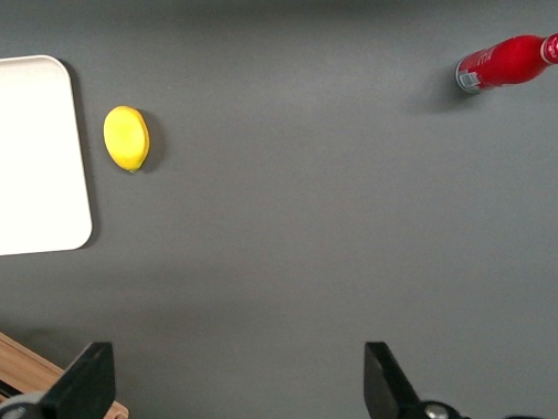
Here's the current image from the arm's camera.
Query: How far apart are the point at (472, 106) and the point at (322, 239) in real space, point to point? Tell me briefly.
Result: Looks like 27.8 cm.
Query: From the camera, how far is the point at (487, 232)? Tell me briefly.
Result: About 62.9 cm from the camera.
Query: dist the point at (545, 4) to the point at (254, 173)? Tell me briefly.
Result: Just about 45.1 cm.
